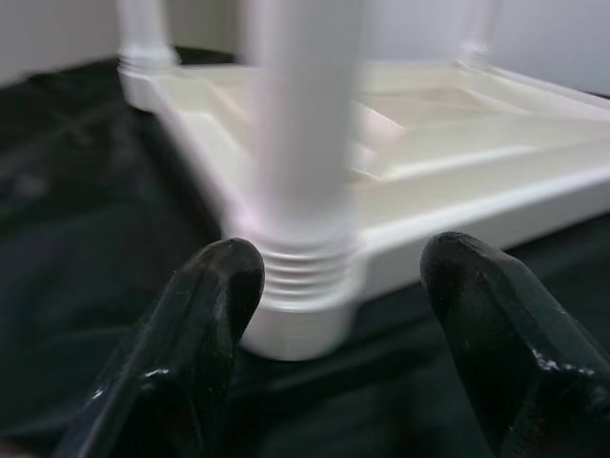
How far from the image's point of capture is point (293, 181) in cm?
11.3

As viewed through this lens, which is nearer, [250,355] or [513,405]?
[513,405]

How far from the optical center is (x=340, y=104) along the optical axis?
103 millimetres

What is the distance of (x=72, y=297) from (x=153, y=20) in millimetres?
281

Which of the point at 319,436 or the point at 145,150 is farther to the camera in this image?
the point at 145,150

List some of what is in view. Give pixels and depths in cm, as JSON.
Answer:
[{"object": "threaded collar", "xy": [305, 272], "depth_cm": 12.4}]

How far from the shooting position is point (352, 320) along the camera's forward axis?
0.551 ft

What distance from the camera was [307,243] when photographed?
121mm

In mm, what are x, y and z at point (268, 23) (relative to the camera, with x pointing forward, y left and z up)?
(95, 10, 50)

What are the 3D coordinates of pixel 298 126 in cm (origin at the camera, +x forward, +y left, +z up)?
(10.5, 0.3, 2.7)

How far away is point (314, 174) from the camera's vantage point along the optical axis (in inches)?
4.41

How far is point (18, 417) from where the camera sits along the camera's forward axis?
0.123 meters

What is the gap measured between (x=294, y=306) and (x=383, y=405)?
1.95 inches

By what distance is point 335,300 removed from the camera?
0.439 feet

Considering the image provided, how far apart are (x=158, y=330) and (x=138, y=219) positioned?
17.7cm

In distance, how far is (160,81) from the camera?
1.165 ft

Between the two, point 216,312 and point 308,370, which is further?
point 308,370

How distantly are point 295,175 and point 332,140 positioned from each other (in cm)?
1.4
